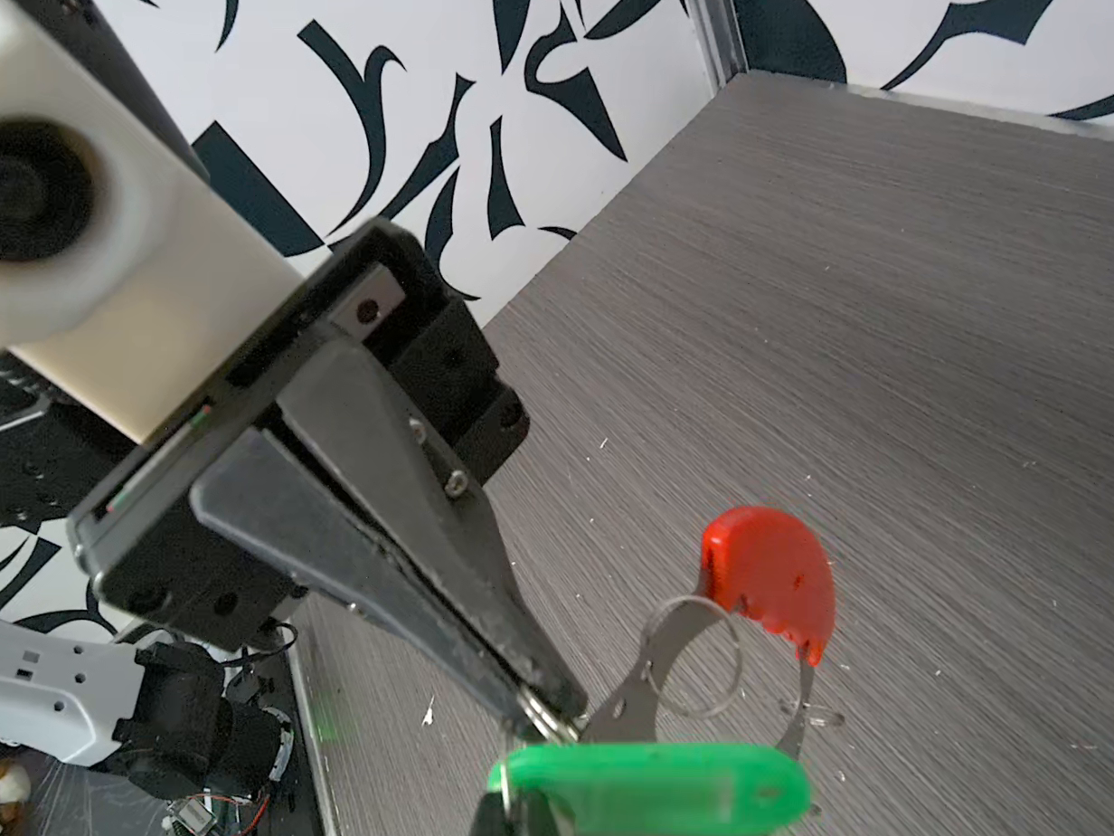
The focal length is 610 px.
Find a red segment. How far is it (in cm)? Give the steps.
Position in the image: (770, 573)
Edge pixels: (747, 619), (806, 527)
Apparent size = √((806 - 747)² + (619 - 527)²) = 109 px
Actual size ≈ 2.5 cm
Depth = focal length × actual size / apparent size = 610 × 2.5 / 109 = 14.0 cm
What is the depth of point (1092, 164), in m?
0.41
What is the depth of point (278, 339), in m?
0.14
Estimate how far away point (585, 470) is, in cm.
50.4
